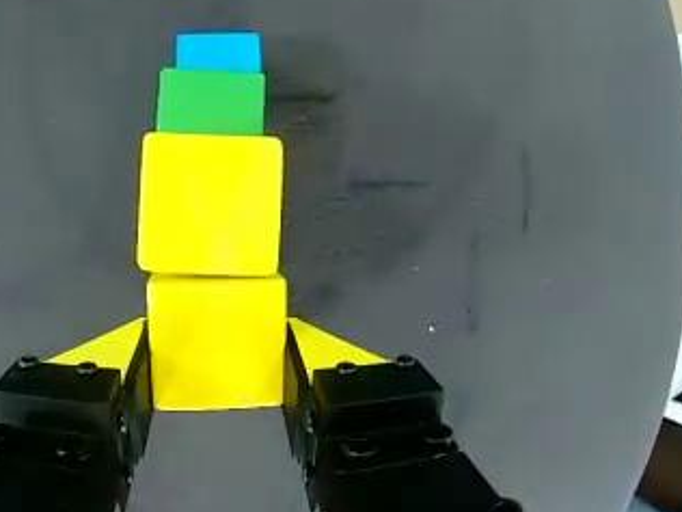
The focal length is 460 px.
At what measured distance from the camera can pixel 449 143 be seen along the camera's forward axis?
201mm

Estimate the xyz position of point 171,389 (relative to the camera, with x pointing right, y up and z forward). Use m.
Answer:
(-0.037, -0.032, 0.097)

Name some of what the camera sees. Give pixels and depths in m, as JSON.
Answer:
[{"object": "greens", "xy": [212, 100], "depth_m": 0.115}, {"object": "yellow cube", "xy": [216, 329], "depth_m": 0.098}]

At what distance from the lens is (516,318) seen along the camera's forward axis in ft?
0.733

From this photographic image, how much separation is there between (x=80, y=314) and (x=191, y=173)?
116mm

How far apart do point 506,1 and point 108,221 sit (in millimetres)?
221

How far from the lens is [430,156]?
199 millimetres

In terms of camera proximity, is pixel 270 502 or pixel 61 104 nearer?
pixel 61 104

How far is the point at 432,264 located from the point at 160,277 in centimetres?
13.8

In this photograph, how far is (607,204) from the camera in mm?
234

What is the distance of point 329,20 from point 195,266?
137mm

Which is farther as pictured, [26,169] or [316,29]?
[316,29]

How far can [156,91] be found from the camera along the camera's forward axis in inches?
6.46

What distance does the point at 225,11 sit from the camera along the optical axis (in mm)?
167

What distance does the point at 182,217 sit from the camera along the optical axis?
92mm

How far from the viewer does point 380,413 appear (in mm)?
80

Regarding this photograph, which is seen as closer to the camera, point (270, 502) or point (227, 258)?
point (227, 258)

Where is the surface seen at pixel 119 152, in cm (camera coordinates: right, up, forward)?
(-8.8, 4.0, 16.3)
